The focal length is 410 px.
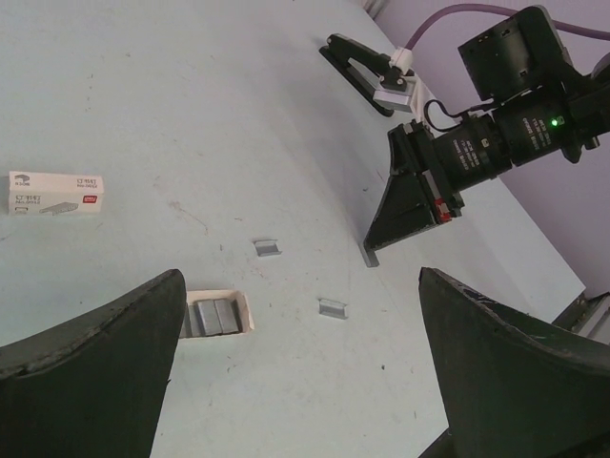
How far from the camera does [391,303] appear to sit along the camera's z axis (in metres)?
0.407

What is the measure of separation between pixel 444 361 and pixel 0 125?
1.124 feet

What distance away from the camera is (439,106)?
776mm

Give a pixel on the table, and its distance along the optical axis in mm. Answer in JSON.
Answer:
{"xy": [300, 277], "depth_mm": 368}

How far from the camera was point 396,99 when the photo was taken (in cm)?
40.2

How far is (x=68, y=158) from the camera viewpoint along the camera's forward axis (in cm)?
31.5

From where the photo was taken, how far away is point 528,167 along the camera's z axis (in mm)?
737

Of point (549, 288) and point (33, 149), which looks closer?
point (33, 149)

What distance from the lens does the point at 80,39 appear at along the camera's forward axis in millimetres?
392

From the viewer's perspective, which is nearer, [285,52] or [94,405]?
[94,405]

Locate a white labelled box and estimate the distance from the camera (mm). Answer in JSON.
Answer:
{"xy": [55, 192], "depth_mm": 264}

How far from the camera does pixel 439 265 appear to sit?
48.5cm

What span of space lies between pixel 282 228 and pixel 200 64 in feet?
0.742

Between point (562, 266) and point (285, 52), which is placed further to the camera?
point (562, 266)

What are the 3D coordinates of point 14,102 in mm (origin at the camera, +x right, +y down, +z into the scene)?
(-227, -99, 319)

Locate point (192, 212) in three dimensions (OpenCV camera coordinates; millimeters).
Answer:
(-95, -14, 346)

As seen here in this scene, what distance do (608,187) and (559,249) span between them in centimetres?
12.6

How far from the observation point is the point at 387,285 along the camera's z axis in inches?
16.52

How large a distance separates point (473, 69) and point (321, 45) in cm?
36.7
